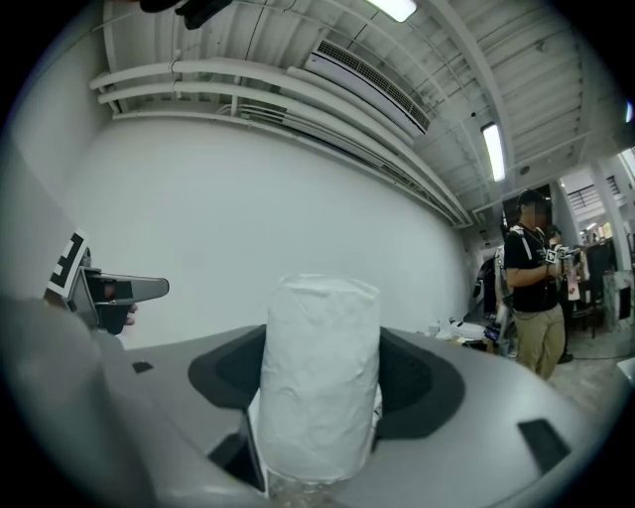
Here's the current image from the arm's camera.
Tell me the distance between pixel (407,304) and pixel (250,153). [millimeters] 2093
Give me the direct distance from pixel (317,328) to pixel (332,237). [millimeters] 1134
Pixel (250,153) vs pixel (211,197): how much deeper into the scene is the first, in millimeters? 182
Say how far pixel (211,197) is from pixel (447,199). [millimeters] 3200
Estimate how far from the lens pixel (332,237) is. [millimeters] 1186
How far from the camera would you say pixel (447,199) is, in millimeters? 2022
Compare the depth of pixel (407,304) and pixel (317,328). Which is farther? pixel (407,304)
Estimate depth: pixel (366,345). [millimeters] 71
